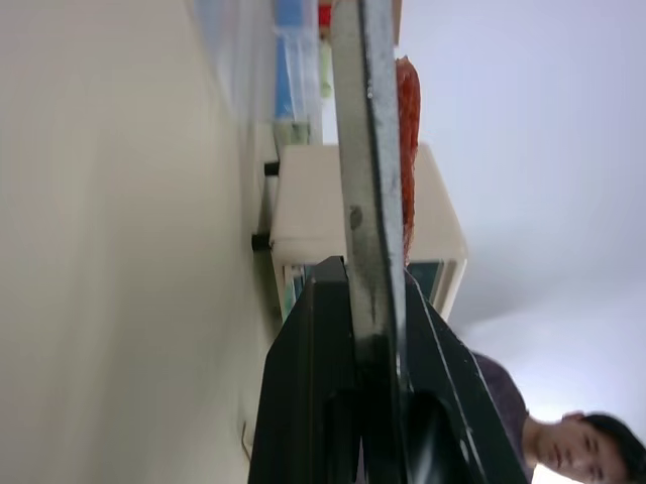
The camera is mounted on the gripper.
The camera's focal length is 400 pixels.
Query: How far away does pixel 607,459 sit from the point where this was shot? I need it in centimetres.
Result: 90.7 cm
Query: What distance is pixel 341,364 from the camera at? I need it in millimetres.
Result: 60 mm
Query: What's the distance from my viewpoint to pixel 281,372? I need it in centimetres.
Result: 6.2 cm
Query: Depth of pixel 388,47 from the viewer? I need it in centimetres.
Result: 5.7 cm
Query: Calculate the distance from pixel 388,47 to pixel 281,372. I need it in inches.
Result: 2.0 in
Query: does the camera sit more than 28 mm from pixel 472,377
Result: yes
